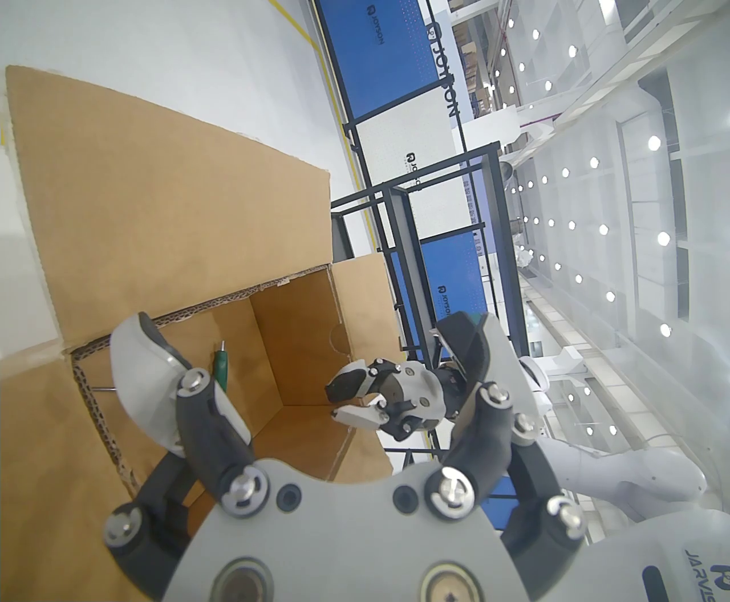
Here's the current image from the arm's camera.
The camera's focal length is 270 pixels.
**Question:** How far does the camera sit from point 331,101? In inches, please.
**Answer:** 105.2

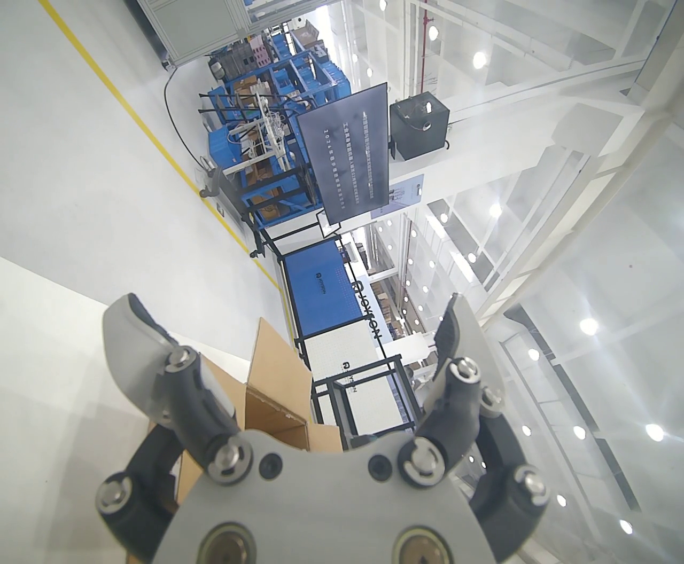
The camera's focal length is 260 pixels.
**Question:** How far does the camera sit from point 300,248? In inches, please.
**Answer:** 169.3

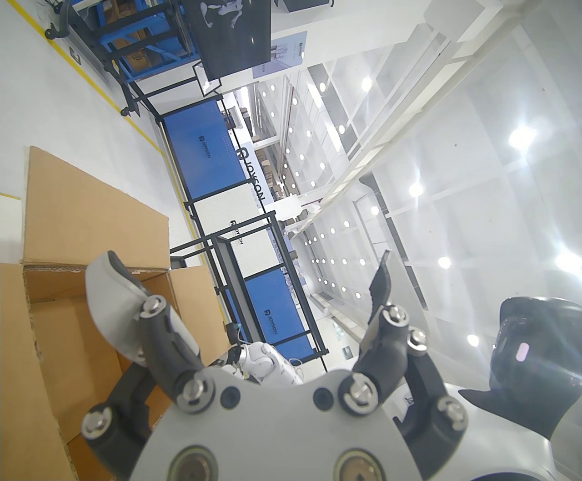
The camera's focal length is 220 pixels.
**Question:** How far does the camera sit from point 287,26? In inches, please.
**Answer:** 109.1

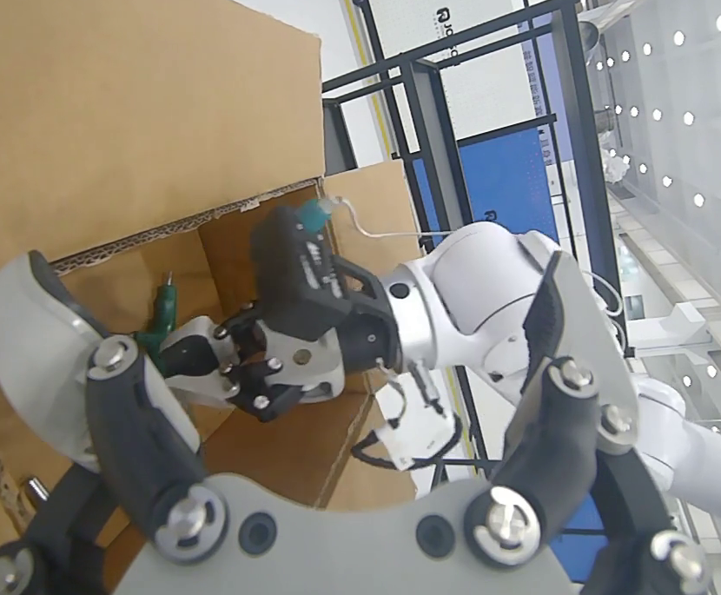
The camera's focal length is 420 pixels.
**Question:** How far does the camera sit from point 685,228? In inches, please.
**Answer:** 214.8

